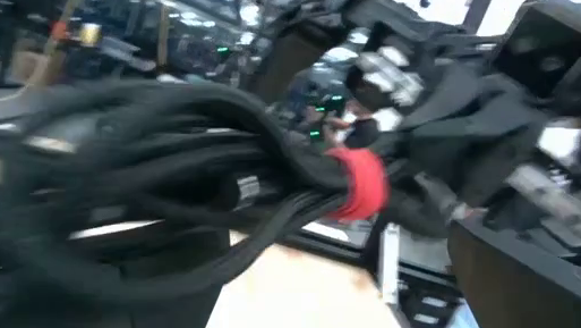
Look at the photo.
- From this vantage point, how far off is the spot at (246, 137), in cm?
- That's 8.9 cm.
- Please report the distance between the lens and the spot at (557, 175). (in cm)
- The camera is 18.6 cm from the spot at (557, 175).
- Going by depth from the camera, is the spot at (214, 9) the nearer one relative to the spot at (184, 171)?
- no
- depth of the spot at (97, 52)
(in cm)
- Roughly 364.9 cm from the viewpoint.
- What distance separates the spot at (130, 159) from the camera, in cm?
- 7.4 cm from the camera.
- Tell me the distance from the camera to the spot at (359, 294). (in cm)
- I'd say 62.3 cm.
